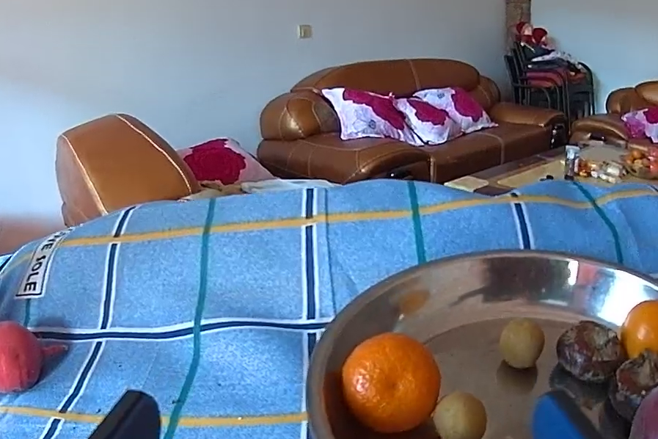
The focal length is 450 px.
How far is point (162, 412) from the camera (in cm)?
23.1
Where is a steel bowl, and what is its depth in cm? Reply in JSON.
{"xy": [457, 303], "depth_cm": 28.5}
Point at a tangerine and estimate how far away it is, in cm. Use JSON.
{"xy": [652, 327], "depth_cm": 21.1}
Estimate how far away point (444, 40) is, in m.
3.350
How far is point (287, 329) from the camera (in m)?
0.291
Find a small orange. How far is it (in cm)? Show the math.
Pixel: (392, 376)
Edge pixels: (366, 340), (417, 426)
Span in pixels = √((417 - 366)² + (426 - 340)²) = 100 px
Actual span ≈ 4.8 cm
Distance = focal length · actual span / span in pixels = 450 · 4.8 / 100 = 21.6 cm
